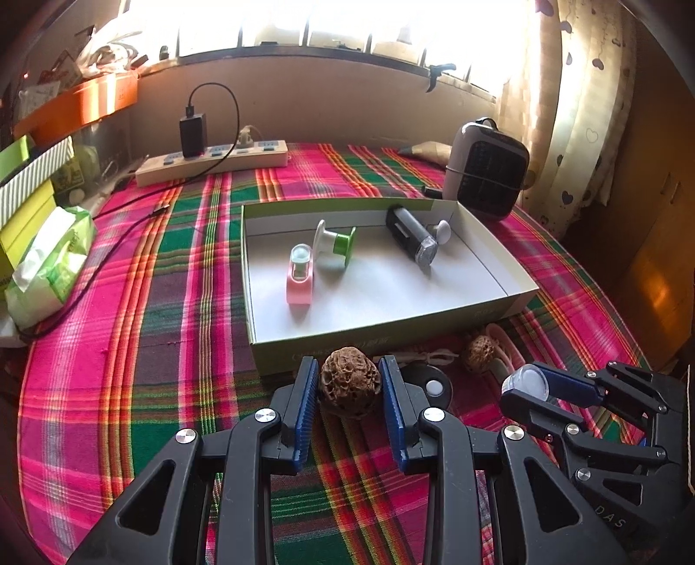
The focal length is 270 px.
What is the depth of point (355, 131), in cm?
53.8
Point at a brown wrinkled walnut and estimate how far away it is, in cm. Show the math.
Pixel: (348, 383)
Endpoints: (321, 368), (377, 398)
Size in pixels = √((377 − 321)² + (398 − 368)²) = 64 px
Actual size ≈ 2.6 cm
Distance = focal length × actual size ÷ size in pixels = 270 × 2.6 ÷ 64 = 11.0 cm
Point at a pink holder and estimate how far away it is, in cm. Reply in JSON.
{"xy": [299, 278], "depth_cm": 18.7}
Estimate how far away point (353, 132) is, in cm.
53.9
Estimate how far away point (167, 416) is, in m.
0.122
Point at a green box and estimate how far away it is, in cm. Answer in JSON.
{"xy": [382, 343], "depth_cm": 16.3}
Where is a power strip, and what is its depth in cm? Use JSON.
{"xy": [212, 160], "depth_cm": 32.6}
